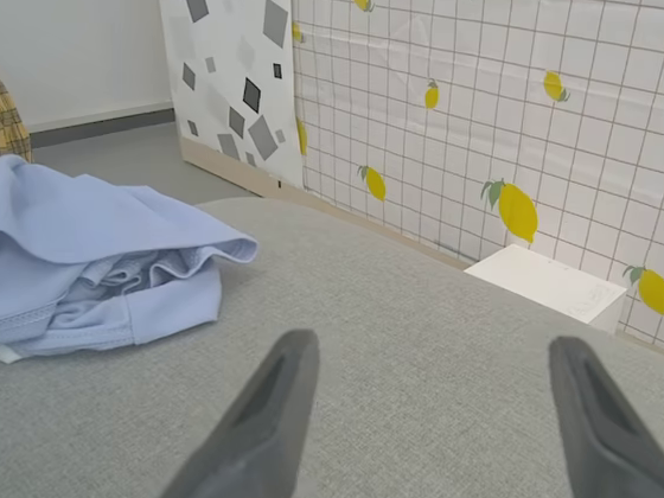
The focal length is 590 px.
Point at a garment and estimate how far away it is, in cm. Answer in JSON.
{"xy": [34, 260], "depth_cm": 33.4}
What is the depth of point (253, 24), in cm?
127.3
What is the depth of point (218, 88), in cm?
145.2
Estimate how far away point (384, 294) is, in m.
0.446
